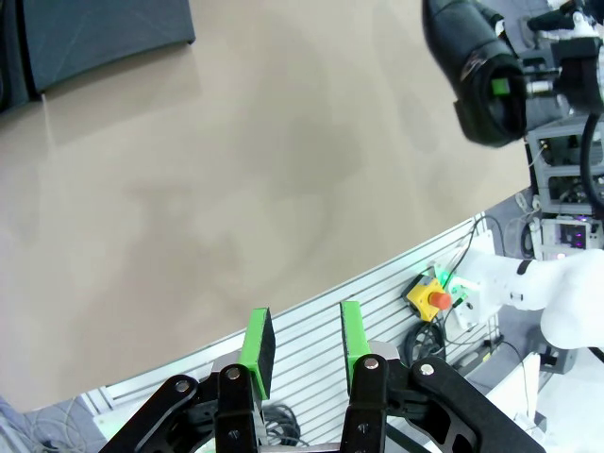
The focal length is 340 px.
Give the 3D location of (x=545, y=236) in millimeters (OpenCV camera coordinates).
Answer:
(1890, 32, 2204)

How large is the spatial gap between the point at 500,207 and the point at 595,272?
1709mm

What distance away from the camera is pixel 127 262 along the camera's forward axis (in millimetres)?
414

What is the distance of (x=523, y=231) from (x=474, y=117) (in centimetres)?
219.6

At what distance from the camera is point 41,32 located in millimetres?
270

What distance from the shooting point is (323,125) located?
0.509 m

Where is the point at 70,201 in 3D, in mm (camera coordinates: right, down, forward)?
(-306, -41, 376)

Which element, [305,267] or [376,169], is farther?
[376,169]

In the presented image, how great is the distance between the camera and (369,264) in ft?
1.842

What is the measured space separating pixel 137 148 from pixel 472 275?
29.51 inches

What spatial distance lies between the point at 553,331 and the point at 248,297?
567 mm

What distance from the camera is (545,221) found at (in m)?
2.123

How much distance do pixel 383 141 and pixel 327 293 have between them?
318 millimetres

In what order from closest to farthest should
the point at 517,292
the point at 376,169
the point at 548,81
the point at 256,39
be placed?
the point at 548,81 → the point at 256,39 → the point at 376,169 → the point at 517,292

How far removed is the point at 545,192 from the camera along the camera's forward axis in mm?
2016

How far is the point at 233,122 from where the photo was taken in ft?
1.494

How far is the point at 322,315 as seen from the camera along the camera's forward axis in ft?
2.249

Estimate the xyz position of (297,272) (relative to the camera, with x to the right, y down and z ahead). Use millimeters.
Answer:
(-9, 60, 512)

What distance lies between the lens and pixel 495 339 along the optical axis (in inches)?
36.30

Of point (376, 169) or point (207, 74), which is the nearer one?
point (207, 74)

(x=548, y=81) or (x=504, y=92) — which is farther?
(x=504, y=92)

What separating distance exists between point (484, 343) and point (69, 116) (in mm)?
1130

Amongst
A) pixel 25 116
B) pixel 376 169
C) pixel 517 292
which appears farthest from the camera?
pixel 517 292
